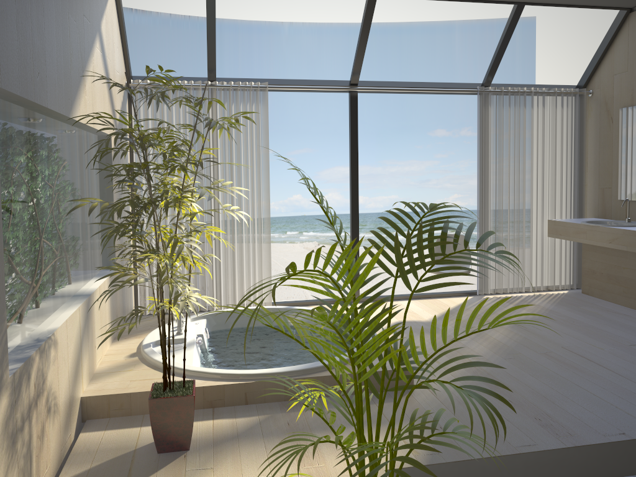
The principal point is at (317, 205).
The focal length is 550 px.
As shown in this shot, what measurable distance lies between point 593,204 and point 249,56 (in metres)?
11.4

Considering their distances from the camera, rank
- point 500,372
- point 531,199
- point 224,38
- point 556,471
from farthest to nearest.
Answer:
point 224,38, point 531,199, point 500,372, point 556,471

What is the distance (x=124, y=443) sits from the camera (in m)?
2.59

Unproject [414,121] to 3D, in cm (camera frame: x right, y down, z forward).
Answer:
(275, -239, 1564)

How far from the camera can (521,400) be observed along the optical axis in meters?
3.03

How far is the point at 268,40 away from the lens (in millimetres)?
15248

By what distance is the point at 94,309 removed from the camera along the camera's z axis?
3.22 metres

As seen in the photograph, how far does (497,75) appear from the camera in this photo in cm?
1534

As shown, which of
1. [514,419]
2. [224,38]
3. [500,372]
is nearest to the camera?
[514,419]

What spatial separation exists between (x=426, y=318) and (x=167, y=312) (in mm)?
2332

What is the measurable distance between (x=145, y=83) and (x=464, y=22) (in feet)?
41.5

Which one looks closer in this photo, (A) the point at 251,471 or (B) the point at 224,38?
(A) the point at 251,471

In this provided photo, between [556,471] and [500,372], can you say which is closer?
[556,471]

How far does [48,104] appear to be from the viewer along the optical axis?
238 cm

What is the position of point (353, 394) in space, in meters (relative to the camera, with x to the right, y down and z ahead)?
(0.20, 1.07, 3.13)

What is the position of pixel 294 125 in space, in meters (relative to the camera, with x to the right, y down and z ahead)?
(-0.67, -2.27, 15.50)

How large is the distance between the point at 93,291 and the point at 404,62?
13.7 m

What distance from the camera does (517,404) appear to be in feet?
9.75

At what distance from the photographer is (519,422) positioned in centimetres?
276

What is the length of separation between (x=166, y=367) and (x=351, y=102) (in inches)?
134

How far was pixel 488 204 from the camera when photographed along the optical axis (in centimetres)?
550

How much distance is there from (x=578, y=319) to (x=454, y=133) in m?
11.4

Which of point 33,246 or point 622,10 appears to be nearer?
point 33,246
